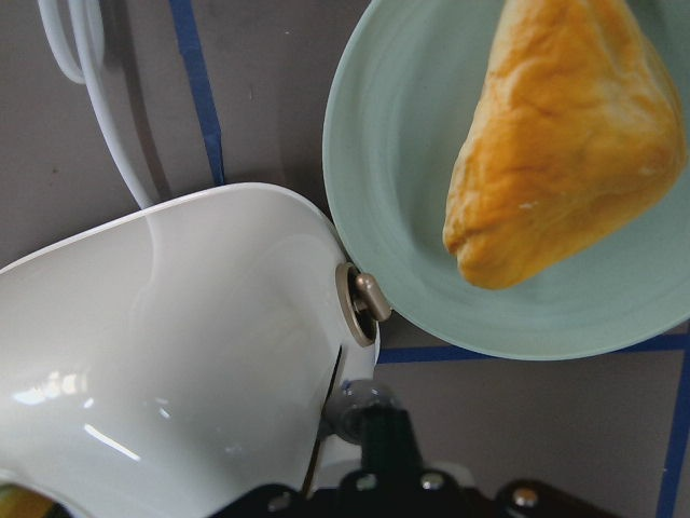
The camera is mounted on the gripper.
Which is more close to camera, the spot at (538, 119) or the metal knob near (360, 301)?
the spot at (538, 119)
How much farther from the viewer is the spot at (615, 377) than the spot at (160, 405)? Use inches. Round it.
~6 inches
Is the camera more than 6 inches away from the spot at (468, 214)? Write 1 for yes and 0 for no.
1
